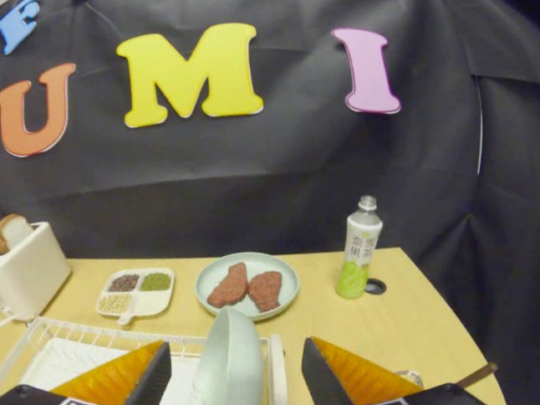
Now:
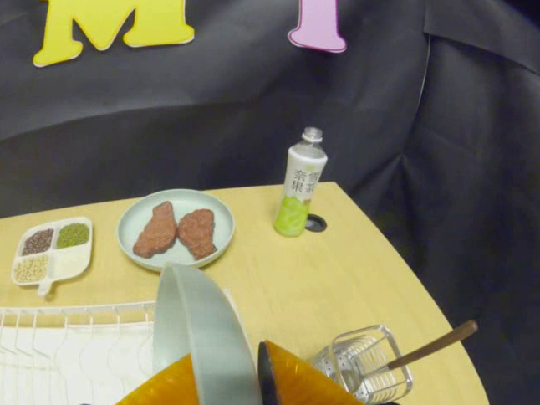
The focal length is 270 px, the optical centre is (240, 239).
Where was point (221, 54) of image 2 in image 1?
[289, 124]
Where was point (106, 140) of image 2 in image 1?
[192, 203]
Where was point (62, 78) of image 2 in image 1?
[151, 140]
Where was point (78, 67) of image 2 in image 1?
[165, 131]
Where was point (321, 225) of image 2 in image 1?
[381, 288]
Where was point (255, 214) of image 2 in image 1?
[319, 278]
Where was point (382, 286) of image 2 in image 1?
[431, 343]
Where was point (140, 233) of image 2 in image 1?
[215, 286]
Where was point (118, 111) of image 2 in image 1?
[202, 178]
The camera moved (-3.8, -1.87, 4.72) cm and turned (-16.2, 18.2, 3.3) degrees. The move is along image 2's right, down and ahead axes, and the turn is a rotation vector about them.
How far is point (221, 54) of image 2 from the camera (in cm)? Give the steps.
In image 1: (289, 124)
Lens distortion: too large to triangulate
Depth ≈ 45.1 cm
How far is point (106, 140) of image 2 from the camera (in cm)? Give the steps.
In image 1: (192, 203)
Lens distortion: too large to triangulate
Depth ≈ 51.8 cm
